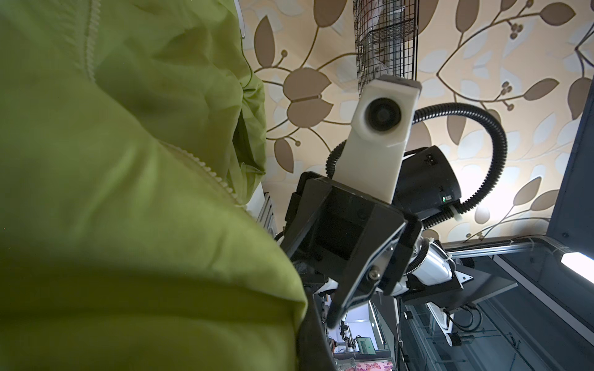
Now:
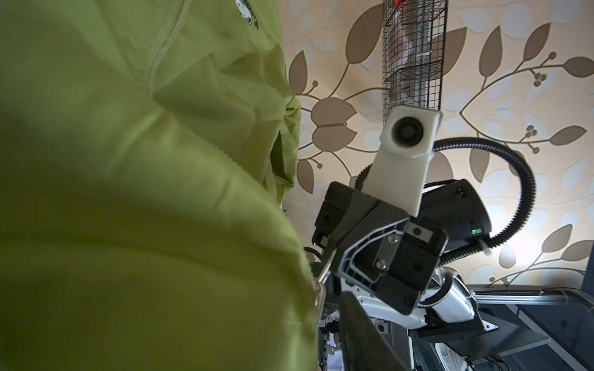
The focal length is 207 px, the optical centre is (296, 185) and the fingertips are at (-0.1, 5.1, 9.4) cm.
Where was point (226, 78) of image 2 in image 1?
[160, 65]
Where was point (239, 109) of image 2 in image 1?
[185, 99]
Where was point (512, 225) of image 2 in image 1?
[482, 189]
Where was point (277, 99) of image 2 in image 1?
[231, 81]
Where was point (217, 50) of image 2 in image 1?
[138, 33]
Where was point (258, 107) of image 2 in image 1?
[208, 94]
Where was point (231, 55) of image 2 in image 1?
[164, 34]
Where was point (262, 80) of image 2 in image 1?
[209, 62]
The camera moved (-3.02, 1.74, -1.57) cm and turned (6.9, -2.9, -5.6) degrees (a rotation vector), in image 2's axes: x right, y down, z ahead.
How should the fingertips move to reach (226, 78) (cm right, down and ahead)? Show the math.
In image 1: (160, 65)
Lens distortion: small
Without the rotation = (160, 65) rotated by (-6.9, 2.9, 5.6) degrees = (192, 88)
Parallax in x = 192 − 226 = -34 px
Pixels from centre = 192 − 296 = -104 px
Depth = (focal length × move right − pixels from centre × move ahead) / parallax = (207 × (-3.02) − (-104) × (-1.57)) / (-34) = (-625.14 − 163.28) / (-34) = -788.42 / (-34) = 23.2 cm
Right of the camera ≈ -7.9 cm
Down from the camera ≈ -11.3 cm
From the fingertips = (right, down, depth) − fingertips = (-7.9, -11.3, 23.2) − (-0.1, 5.1, 9.4) = (-7.8, -16.4, 13.8) cm
Between the fingers? no
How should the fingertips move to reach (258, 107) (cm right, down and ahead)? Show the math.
In image 1: (208, 94)
Lens distortion: small
Without the rotation = (208, 94) rotated by (-6.9, 2.9, 5.6) degrees = (231, 117)
Parallax in x = 231 − 258 = -27 px
Pixels from centre = 231 − 296 = -65 px
Depth = (focal length × move right − pixels from centre × move ahead) / parallax = (207 × (-3.02) − (-65) × (-1.57)) / (-27) = (-625.14 − 102.05) / (-27) = -727.19 / (-27) = 26.9 cm
Right of the camera ≈ -5.0 cm
Down from the camera ≈ -9.6 cm
From the fingertips = (right, down, depth) − fingertips = (-5.0, -9.6, 26.9) − (-0.1, 5.1, 9.4) = (-4.9, -14.7, 17.5) cm
Between the fingers? no
